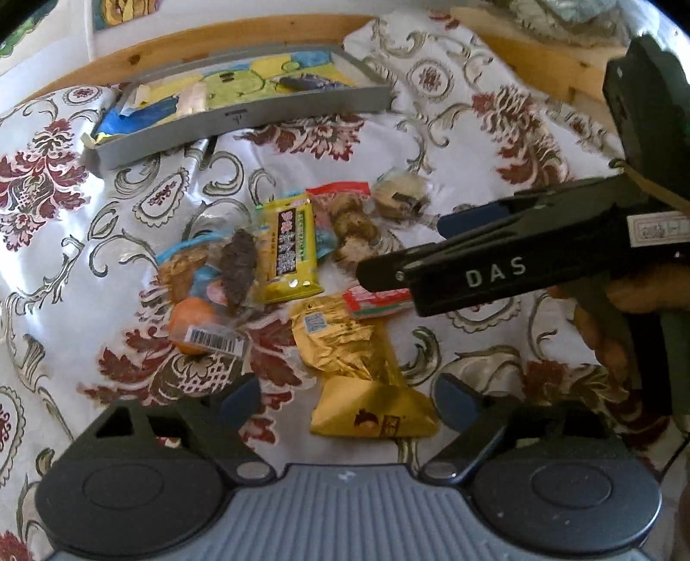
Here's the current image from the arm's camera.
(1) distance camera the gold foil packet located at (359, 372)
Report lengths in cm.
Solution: around 16.9 cm
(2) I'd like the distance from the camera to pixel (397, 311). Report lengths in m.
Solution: around 0.205 m
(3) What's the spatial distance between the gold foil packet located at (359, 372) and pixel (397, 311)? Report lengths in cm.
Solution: around 5.4 cm
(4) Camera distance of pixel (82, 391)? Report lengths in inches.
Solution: around 5.5 in
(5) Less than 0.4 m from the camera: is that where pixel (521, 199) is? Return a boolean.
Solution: true
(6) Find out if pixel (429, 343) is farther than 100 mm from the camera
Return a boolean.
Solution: true
